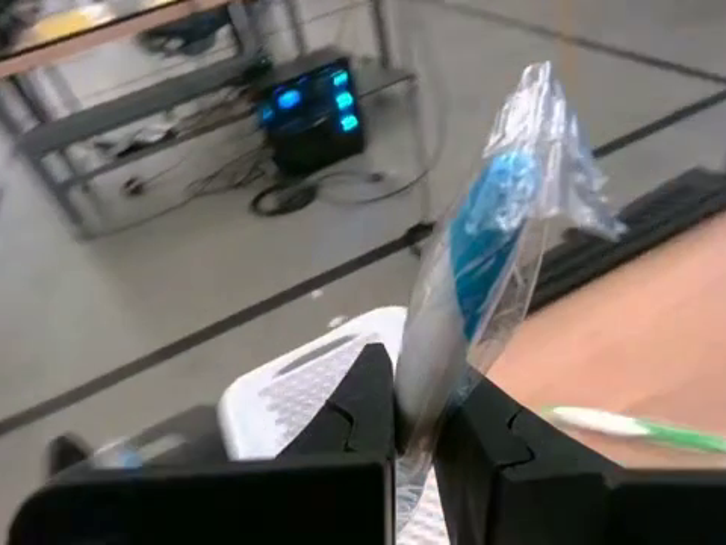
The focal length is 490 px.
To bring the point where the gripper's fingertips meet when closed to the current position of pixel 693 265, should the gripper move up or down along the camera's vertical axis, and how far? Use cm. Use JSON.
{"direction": "up", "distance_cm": 2.6}

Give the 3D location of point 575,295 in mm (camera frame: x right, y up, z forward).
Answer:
(195, -22, 447)

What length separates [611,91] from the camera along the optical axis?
256.9 centimetres

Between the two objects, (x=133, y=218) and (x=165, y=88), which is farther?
(x=133, y=218)

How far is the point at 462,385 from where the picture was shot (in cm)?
7.7

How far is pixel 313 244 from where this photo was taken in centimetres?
202.8

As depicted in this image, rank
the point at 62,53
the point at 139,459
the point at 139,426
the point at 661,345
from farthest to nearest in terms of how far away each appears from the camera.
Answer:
the point at 62,53 → the point at 139,426 → the point at 661,345 → the point at 139,459

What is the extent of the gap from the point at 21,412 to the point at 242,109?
1.68 m

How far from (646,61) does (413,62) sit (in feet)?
4.71

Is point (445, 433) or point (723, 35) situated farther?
point (723, 35)

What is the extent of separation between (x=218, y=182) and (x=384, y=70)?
1.25 m

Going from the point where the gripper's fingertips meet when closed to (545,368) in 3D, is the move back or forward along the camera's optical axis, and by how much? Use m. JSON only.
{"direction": "forward", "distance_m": 0.287}

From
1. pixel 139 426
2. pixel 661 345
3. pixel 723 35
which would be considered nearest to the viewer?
pixel 661 345

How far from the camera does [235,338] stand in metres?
1.69

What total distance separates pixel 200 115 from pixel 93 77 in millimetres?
1065

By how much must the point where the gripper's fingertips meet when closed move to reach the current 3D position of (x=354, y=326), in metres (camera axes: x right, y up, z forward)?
(-0.016, -0.019, 0.250)

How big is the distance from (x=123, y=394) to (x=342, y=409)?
1761 millimetres

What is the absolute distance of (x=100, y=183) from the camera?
290.3 cm

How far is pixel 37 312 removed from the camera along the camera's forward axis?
205.5 cm

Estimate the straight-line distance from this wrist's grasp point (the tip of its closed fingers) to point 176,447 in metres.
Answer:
0.28

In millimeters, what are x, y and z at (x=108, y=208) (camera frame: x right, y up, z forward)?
(-1388, 349, 2657)

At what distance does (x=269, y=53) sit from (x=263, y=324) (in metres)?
1.47

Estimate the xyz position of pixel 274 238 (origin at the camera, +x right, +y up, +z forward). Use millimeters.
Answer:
(-383, 146, 2122)

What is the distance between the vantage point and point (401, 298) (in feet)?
5.44

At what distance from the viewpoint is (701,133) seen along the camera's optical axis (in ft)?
6.96

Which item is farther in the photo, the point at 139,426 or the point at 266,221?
the point at 266,221

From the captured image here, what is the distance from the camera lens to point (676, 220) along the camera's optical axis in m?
0.47
